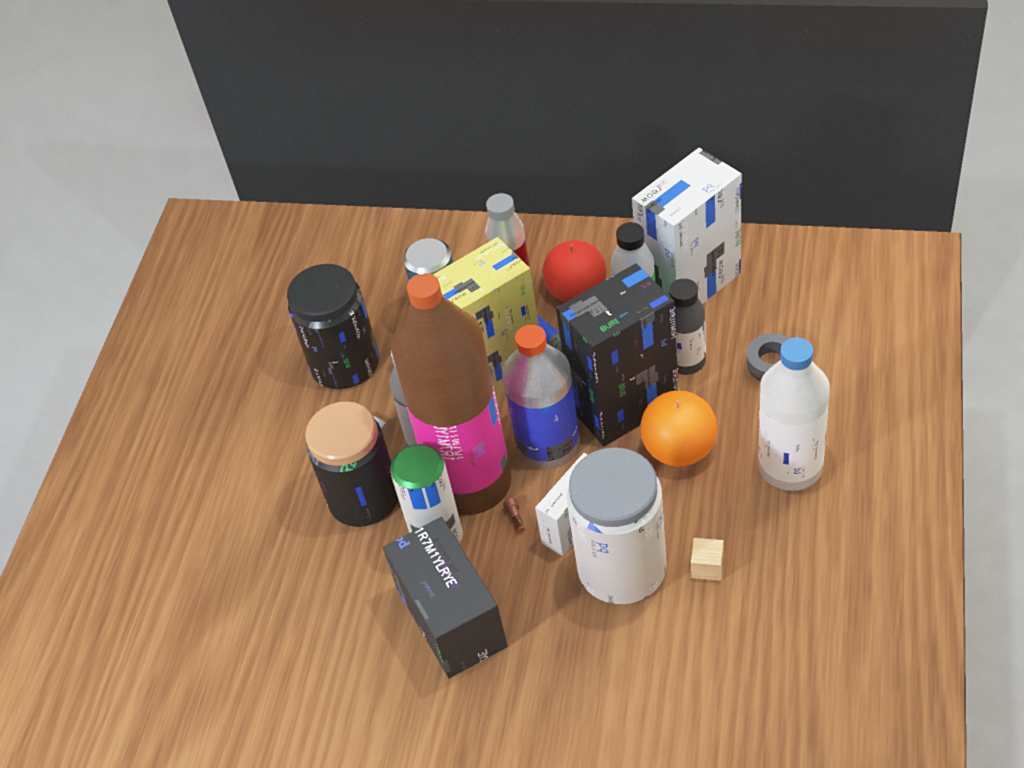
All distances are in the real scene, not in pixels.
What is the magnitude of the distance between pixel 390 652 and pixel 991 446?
1.176 metres

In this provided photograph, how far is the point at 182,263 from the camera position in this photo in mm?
1833

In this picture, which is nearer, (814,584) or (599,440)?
(814,584)

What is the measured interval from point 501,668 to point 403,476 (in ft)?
0.689

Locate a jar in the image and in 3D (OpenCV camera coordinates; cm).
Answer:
[351,463], at (-16.0, 7.9, 146.9)

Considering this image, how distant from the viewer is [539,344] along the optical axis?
144.7 cm

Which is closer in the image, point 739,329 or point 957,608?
point 957,608

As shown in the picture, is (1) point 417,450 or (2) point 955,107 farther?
(2) point 955,107

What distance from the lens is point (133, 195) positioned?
2.835 meters

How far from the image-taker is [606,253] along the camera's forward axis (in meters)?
1.759

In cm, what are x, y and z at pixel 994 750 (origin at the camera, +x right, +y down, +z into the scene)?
(64.0, 48.6, 195.3)

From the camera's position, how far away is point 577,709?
1.396m

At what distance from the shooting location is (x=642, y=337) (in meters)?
1.488

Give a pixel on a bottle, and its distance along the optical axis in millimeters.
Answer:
(541,401), 1481 millimeters

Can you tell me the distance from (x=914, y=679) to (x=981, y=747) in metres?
0.666

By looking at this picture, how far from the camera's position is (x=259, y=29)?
190.4cm

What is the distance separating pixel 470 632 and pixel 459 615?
0.024 meters

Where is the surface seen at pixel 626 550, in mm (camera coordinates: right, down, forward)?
(107, 156, 1379)

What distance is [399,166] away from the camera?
2.057m
